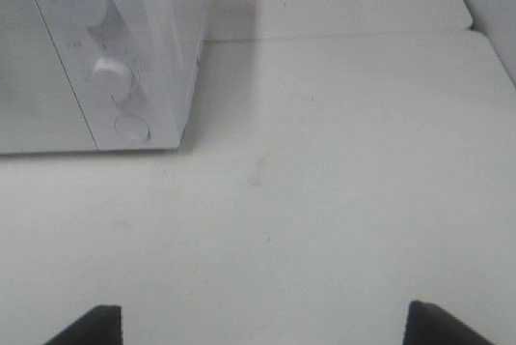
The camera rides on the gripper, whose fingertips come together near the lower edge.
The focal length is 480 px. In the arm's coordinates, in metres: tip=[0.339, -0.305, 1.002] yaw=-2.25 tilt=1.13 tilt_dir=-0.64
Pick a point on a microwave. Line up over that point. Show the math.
Microwave: pixel (127, 88)
Where the gripper would land: below the picture
Error right in the picture: about -0.130 m
Error up in the picture: about 0.339 m
Picture right, in the arm's axes = (cos(yaw), sin(yaw)) = (cos(-2.25), sin(-2.25)) = (-0.628, -0.778)
Picture up, in the arm's axes = (-sin(yaw), cos(yaw)) = (0.778, -0.628)
Move = error right * picture right + error up * picture up = -0.130 * (-0.628, -0.778) + 0.339 * (0.778, -0.628) = (0.345, -0.112) m
Goal = tip + move = (0.339, -0.305) + (0.345, -0.112) = (0.684, -0.417) m
Distance to move = sqrt(0.345^2 + (-0.112)^2) = 0.363 m
Lined up already (within 0.02 m)? 0.363 >= 0.02, so no
